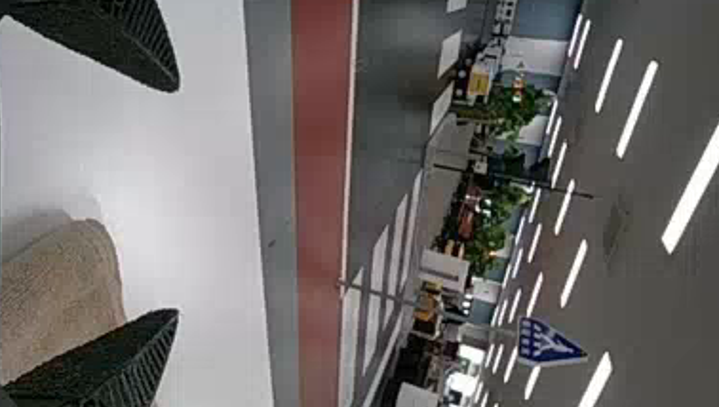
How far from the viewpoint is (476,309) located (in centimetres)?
1424.1

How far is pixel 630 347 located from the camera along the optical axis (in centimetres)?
413.5

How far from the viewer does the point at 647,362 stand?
3.724 metres

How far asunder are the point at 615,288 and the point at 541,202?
6.760 m

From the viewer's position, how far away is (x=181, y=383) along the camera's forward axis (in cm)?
44.6

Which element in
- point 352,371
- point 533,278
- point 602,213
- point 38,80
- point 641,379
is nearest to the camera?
point 38,80

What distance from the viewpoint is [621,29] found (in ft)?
24.402

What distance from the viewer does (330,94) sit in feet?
8.745

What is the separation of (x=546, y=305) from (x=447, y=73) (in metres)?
4.857

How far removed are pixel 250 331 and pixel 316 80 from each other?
2.060m

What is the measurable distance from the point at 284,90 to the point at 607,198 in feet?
18.310

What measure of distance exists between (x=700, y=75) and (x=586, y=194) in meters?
3.031

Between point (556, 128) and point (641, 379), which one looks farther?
point (556, 128)

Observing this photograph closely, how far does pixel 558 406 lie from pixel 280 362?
4.800 m

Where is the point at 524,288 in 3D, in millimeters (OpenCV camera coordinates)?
(4283, 2209, 10912)

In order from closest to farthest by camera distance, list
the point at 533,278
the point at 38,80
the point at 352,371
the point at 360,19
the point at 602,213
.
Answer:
the point at 38,80 < the point at 360,19 < the point at 352,371 < the point at 602,213 < the point at 533,278

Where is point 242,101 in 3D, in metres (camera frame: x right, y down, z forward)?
(-0.126, -0.110, 0.437)

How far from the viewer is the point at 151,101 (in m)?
0.324

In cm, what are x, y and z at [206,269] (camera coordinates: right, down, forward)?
(-16.8, 7.2, 44.5)

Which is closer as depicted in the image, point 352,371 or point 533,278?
point 352,371

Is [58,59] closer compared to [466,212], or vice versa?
[58,59]

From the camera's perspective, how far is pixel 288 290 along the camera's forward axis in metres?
2.690

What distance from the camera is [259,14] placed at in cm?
175.3
